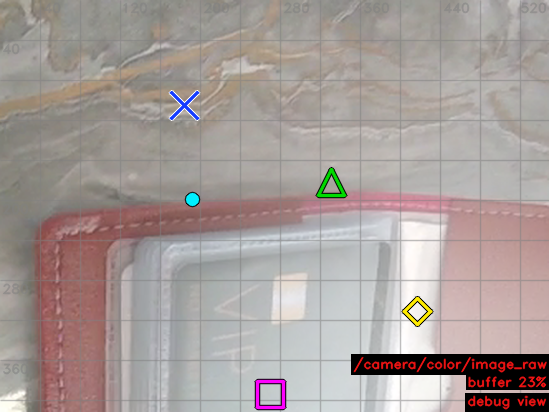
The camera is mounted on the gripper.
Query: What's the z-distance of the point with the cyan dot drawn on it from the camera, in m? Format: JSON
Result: {"estimate_m": 0.14}
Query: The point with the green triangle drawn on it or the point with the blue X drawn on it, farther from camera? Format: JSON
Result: {"estimate": "point with the green triangle drawn on it"}
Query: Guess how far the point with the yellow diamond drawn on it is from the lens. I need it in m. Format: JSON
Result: {"estimate_m": 0.16}
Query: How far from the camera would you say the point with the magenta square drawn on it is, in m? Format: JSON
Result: {"estimate_m": 0.14}
